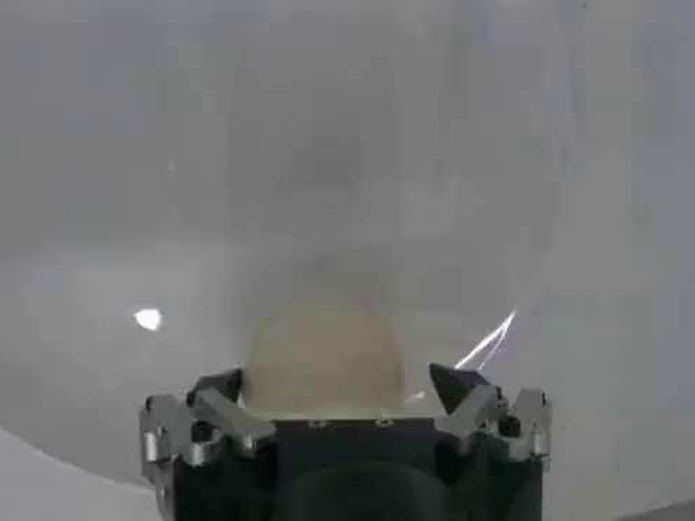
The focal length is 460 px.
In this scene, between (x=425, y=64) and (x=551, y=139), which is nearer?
(x=425, y=64)

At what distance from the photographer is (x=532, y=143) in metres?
0.253

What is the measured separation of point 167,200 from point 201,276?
3.8 cm

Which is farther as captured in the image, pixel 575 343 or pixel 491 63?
pixel 575 343

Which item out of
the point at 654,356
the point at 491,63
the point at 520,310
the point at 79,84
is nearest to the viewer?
the point at 79,84

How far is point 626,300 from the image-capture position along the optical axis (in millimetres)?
300

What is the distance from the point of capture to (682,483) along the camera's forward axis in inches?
13.58

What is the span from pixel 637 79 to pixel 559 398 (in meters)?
0.194

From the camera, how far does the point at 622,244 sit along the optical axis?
0.955 ft

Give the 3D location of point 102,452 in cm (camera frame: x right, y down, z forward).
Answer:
(-11.6, 9.1, 20.9)

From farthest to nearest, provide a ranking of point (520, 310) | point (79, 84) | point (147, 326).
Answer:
point (520, 310) > point (147, 326) > point (79, 84)

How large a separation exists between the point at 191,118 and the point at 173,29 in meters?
0.037

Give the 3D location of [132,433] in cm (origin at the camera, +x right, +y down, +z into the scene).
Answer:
(-10.4, 8.3, 21.3)

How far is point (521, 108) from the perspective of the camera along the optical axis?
0.247 meters

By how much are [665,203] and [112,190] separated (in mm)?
316

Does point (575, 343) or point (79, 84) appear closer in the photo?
point (79, 84)

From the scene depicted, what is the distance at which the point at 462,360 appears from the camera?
10.39 inches

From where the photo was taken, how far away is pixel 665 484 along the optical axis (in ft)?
1.116

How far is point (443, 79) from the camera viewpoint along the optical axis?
232 mm

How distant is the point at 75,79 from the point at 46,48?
0.016 m

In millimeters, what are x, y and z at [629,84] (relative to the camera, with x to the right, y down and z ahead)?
(159, -100, 271)

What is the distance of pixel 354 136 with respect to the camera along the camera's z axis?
224 millimetres

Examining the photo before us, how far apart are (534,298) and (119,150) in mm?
233
